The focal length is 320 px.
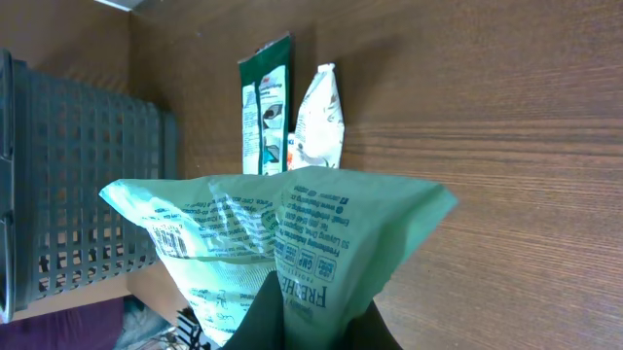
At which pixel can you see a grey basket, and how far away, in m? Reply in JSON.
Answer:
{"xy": [87, 185], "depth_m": 0.558}

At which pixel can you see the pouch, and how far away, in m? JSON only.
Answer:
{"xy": [292, 228], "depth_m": 0.078}

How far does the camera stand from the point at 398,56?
351mm

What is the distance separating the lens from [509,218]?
0.278 m

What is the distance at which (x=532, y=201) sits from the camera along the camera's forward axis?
26.6cm

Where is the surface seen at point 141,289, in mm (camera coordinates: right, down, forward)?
(-444, 307, 833)

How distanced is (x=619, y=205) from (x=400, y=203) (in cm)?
26.4

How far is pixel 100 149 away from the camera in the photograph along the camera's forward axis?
57.7 centimetres

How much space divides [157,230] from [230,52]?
0.519 metres

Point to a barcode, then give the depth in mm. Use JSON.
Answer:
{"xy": [170, 241], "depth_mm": 116}

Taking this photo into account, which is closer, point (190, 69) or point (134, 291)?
point (190, 69)

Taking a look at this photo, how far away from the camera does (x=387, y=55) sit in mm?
360

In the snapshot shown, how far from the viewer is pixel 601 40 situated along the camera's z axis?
0.240 m

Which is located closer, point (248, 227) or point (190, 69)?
point (248, 227)

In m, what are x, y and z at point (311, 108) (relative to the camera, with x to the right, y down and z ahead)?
(0.004, -0.078, 0.375)

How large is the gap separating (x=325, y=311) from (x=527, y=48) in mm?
309

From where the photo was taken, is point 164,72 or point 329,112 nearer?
point 329,112

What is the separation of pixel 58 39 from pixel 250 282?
0.989 m

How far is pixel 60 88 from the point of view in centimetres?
52.9

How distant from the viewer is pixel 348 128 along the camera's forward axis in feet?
1.299
